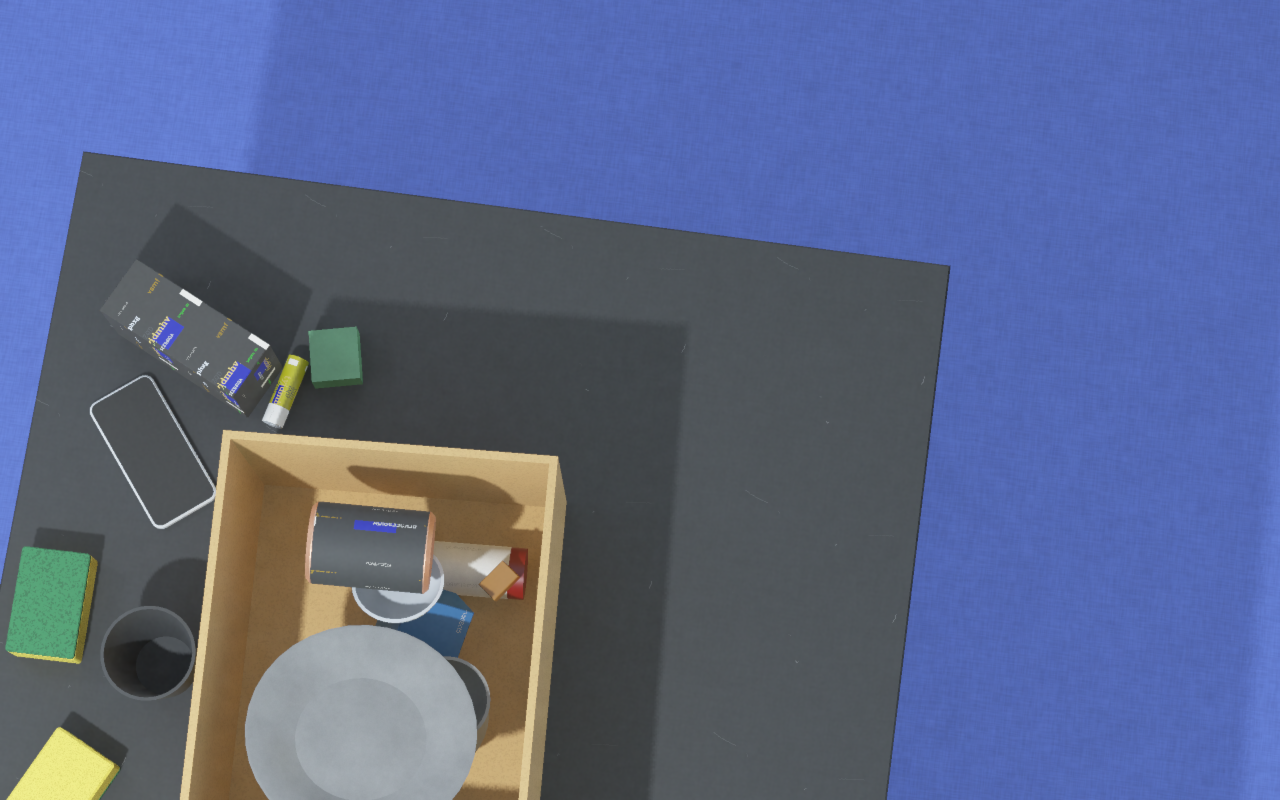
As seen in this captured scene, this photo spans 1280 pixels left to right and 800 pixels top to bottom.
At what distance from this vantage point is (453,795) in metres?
2.448

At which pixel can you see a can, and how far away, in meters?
(370, 547), 2.473 meters

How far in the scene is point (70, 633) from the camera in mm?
2637

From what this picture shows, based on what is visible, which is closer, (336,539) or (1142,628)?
(336,539)

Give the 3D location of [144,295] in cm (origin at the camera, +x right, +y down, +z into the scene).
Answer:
(-47.0, -9.9, 265.0)

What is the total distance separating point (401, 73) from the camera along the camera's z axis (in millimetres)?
3675

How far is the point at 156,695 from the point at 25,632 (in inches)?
5.48

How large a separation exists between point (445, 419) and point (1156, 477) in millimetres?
1186

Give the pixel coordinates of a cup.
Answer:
[149,654]

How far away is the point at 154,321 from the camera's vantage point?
264.4 cm

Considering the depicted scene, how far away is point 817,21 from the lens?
3.685m

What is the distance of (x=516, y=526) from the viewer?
269.2cm

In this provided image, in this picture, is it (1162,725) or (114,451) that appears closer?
(114,451)

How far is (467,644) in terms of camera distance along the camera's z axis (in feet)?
8.752

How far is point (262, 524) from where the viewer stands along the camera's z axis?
2.695 meters

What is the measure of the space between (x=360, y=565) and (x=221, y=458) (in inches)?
6.19

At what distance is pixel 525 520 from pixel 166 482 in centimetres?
34.9

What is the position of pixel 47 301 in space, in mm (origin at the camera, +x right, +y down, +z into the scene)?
(-766, -127, 3611)

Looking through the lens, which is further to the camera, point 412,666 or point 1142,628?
point 1142,628
